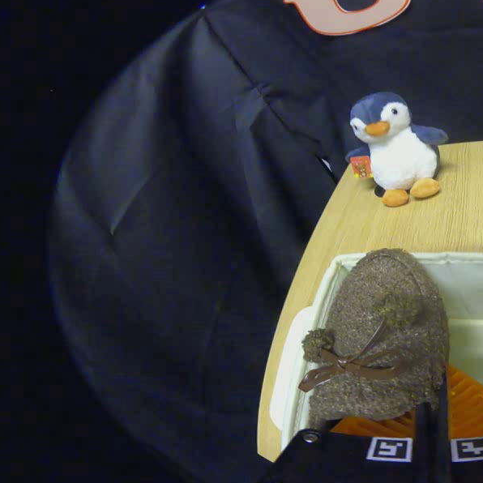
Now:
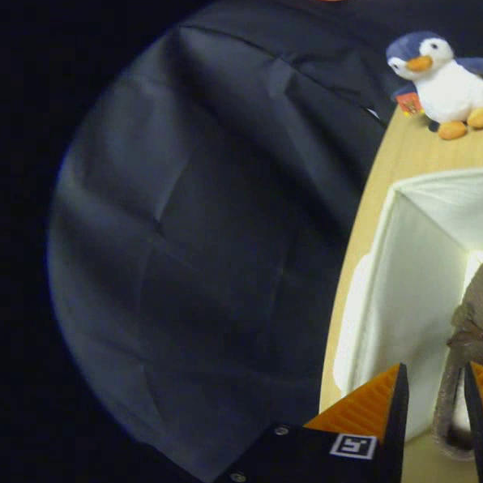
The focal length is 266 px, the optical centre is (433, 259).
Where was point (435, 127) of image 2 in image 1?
[380, 192]
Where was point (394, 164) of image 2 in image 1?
[338, 224]
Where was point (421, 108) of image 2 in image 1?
[371, 173]
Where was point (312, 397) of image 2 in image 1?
[248, 433]
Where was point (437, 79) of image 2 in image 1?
[390, 145]
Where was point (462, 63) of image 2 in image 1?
[416, 131]
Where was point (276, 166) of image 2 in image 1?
[228, 202]
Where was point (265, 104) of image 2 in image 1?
[232, 136]
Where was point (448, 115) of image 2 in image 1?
[394, 183]
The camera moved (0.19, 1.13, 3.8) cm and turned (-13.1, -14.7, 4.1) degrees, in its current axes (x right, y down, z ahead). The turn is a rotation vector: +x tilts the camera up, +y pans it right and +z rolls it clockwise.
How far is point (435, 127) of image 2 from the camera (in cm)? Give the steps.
Match in image 1: (380, 192)
Lens distortion: too large to triangulate
Depth ≈ 41.4 cm
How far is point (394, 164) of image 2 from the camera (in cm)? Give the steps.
Match in image 1: (338, 224)
Lens distortion: too large to triangulate
Depth ≈ 46.3 cm
